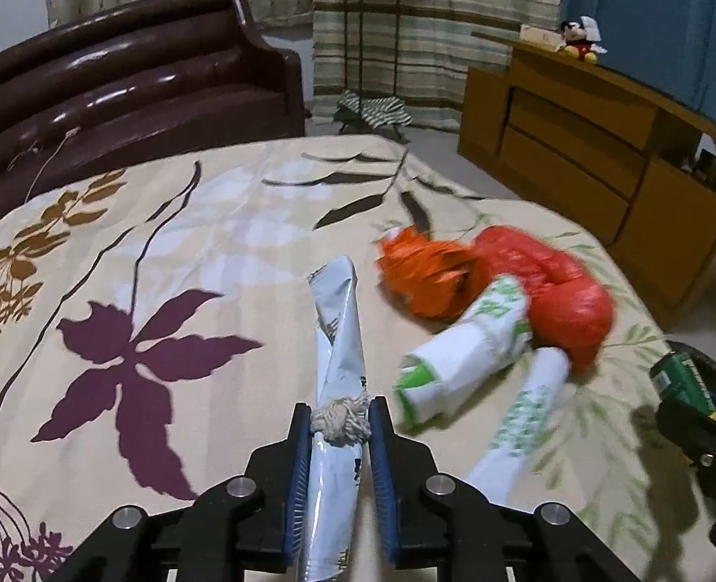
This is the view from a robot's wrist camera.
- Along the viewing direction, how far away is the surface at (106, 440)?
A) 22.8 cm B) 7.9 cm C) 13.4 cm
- C
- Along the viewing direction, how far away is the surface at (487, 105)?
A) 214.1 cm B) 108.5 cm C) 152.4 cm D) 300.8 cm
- C
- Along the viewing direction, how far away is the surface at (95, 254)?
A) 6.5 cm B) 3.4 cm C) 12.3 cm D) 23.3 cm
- D
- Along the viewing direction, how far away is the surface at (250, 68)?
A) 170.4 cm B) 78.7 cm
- A
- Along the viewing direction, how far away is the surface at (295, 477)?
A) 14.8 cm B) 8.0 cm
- B
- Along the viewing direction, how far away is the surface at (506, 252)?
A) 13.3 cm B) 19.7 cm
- B
